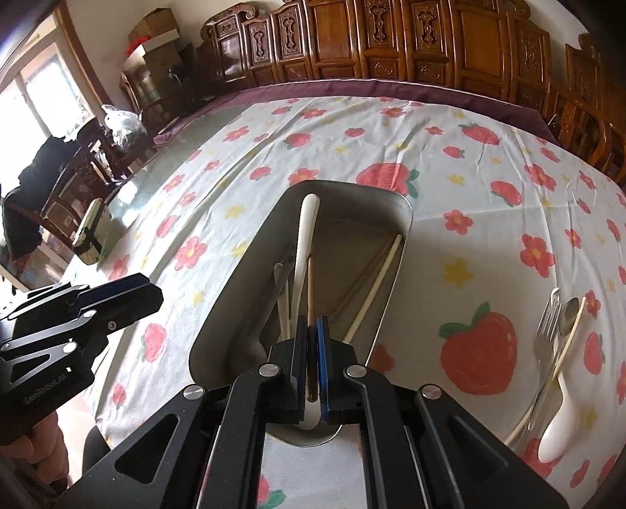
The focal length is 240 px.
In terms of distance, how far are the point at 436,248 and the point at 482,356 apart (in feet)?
0.377

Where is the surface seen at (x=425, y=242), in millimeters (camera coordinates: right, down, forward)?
(115, -21, 224)

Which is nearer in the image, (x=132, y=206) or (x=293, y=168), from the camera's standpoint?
(x=293, y=168)

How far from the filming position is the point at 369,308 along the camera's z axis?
0.203 meters

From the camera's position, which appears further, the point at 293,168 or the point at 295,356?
the point at 293,168

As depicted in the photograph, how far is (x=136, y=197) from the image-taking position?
465 millimetres

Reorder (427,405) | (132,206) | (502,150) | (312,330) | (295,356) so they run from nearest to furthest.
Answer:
(427,405) < (295,356) < (312,330) < (502,150) < (132,206)

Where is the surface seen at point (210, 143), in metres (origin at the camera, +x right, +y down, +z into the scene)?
(-0.244, -0.289, 0.491)

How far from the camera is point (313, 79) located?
1000 mm

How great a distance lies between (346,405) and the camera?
0.068 meters

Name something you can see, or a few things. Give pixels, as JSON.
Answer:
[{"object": "brown chopstick", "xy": [310, 290]}]

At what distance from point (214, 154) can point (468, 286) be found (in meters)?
0.501

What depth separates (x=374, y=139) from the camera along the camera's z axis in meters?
0.343

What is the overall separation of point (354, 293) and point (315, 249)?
0.063m

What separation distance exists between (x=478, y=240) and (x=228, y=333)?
0.261 m

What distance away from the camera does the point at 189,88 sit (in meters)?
1.159

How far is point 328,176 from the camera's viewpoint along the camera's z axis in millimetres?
310

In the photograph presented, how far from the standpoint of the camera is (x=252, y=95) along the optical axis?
1.036m
